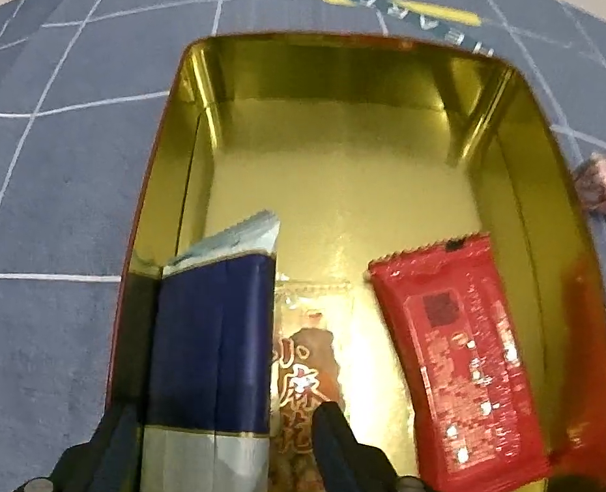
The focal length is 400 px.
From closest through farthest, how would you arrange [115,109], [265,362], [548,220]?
[265,362]
[548,220]
[115,109]

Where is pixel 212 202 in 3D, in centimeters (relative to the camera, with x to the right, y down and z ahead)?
(-4.3, -2.1, 18.9)

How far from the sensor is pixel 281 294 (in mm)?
158

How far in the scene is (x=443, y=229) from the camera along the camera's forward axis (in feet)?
0.615

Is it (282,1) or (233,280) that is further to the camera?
(282,1)

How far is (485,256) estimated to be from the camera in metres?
0.169

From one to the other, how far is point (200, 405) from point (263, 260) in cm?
5.2

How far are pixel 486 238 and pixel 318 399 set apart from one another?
0.106m

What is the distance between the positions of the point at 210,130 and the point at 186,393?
0.142m

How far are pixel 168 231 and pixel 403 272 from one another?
3.84 inches

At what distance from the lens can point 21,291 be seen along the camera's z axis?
0.166 metres

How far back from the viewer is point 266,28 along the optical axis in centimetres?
26.1

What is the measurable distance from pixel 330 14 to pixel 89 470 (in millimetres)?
313

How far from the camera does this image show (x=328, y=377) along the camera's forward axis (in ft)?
0.450

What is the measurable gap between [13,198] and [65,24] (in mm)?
203

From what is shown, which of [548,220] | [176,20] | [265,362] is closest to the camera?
[265,362]

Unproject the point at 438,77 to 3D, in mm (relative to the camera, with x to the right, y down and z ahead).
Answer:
(77, -93, 199)

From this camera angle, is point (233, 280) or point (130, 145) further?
point (130, 145)

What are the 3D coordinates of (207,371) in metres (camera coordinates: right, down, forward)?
(-0.030, 0.040, 0.122)

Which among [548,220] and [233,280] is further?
[548,220]

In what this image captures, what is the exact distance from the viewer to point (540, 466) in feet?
0.422

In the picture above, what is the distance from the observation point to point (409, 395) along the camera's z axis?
0.152m

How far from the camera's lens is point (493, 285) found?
0.530 ft
